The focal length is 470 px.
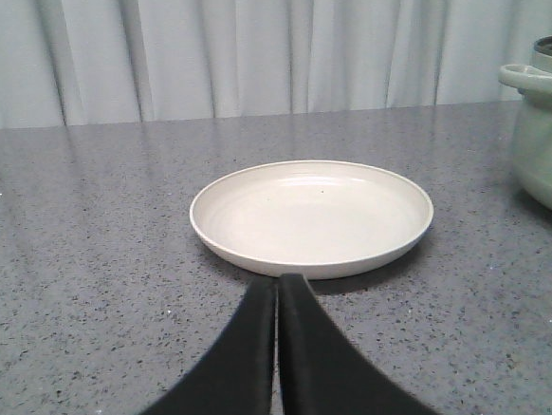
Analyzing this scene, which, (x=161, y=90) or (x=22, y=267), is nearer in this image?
(x=22, y=267)

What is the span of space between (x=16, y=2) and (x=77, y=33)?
0.093m

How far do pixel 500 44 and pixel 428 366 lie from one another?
65.8 centimetres

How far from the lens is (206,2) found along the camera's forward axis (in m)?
0.721

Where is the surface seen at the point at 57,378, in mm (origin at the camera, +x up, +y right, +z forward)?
(-94, -121, 265)

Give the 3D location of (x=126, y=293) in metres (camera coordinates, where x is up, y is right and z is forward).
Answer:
(-0.061, -0.105, 0.334)

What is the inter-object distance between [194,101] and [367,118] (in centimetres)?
28.2

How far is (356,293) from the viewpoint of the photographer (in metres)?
0.320

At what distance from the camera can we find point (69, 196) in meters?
0.502

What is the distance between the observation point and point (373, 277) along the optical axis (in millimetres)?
335

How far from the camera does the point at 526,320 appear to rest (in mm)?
291

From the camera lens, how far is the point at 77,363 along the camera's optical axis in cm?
27.5

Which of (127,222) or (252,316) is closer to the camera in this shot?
(252,316)

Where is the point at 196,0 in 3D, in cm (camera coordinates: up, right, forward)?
(31.6, -12.1, 71.0)

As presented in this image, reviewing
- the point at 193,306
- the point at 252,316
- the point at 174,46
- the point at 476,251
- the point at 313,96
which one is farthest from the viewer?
the point at 313,96

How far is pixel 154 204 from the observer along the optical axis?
0.470m

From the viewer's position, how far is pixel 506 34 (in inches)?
29.22

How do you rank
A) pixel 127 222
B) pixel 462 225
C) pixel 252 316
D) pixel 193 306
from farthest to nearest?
pixel 127 222 > pixel 462 225 > pixel 193 306 > pixel 252 316

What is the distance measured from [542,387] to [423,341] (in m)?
0.061

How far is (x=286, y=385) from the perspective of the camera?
0.096 metres

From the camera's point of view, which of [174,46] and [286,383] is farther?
[174,46]

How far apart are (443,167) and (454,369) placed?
1.021 feet

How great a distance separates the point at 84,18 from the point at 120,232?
0.439 meters
